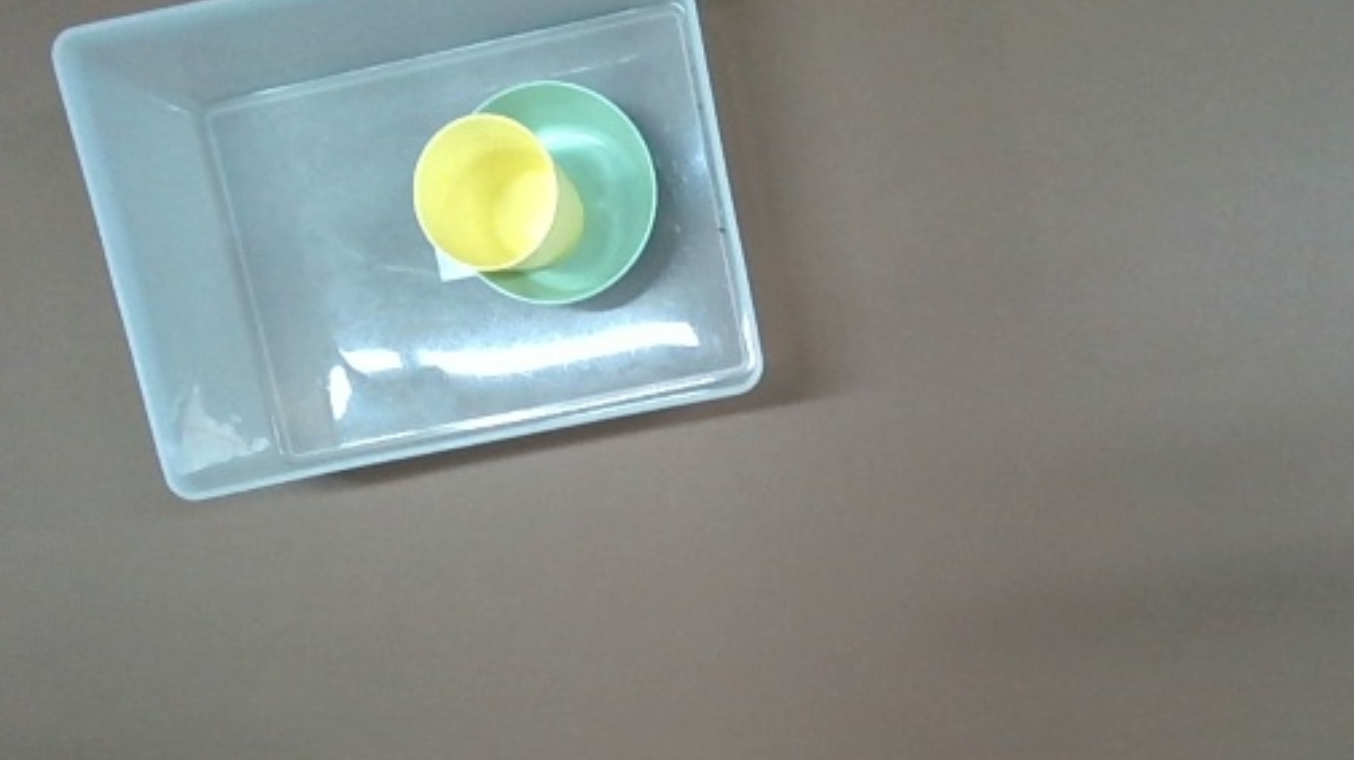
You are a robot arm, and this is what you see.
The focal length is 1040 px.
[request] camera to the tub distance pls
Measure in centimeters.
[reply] 55.2cm
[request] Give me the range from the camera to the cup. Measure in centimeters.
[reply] 56.9cm
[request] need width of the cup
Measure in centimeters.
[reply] 8.0cm
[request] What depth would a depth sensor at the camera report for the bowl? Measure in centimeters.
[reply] 61.1cm
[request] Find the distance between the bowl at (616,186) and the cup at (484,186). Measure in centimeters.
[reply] 7.8cm
